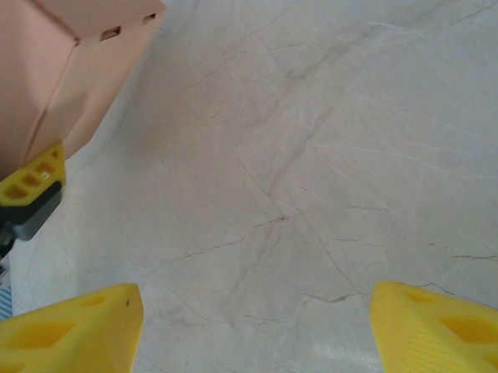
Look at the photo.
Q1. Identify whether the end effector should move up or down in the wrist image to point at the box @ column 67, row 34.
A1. Up.

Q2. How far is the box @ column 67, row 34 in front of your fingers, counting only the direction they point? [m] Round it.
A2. 0.09m.

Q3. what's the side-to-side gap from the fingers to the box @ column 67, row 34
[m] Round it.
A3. Left 0.08m.

